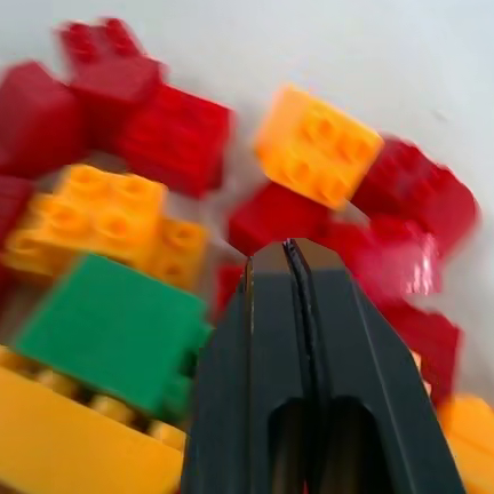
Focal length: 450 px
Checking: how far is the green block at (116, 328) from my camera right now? 11 cm
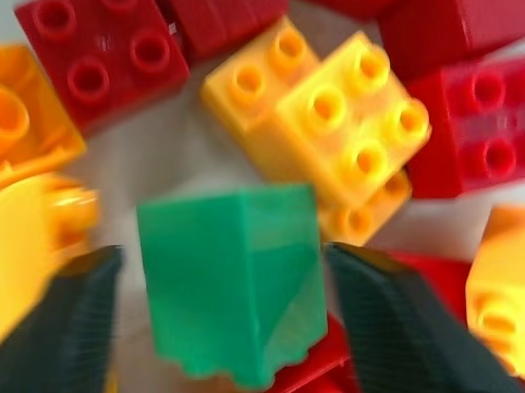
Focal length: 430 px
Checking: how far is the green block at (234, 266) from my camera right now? 9 cm
